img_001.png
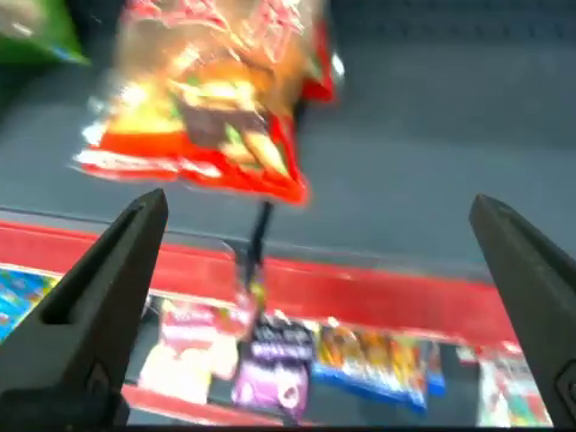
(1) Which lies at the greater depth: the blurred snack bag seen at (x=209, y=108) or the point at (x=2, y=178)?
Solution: The point at (x=2, y=178)
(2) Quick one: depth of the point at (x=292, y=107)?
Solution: ~11.5 in
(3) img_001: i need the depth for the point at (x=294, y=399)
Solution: ~20.7 in
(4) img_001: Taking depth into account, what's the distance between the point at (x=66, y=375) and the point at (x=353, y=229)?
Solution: ~7.7 in
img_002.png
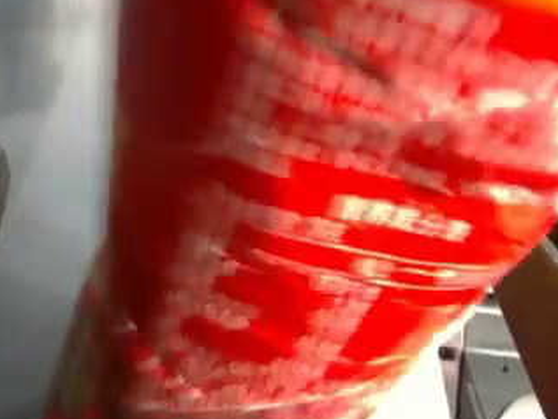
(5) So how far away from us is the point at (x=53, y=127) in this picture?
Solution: ~10.2 in
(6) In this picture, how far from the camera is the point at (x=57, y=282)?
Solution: ~8.0 in
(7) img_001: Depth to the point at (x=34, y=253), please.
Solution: ~11.0 in
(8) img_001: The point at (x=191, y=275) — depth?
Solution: ~10.3 in
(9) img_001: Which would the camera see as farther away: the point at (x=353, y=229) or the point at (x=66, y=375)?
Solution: The point at (x=353, y=229)
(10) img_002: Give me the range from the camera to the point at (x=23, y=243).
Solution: ~8.3 in
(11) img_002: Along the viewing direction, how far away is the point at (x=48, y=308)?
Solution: ~7.7 in
